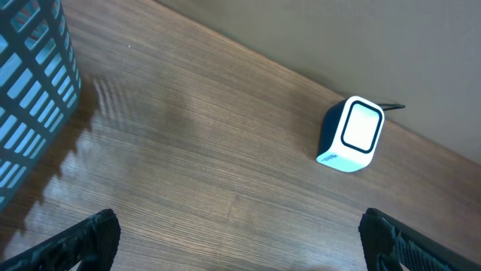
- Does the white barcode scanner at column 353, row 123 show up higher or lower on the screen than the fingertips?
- higher
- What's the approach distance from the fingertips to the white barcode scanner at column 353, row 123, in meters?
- 0.323 m
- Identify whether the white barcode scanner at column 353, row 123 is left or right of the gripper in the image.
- right
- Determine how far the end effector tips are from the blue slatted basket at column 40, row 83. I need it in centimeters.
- 24.9 cm
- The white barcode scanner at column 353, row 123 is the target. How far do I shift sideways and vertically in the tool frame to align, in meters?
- 0.198 m right, 0.095 m down
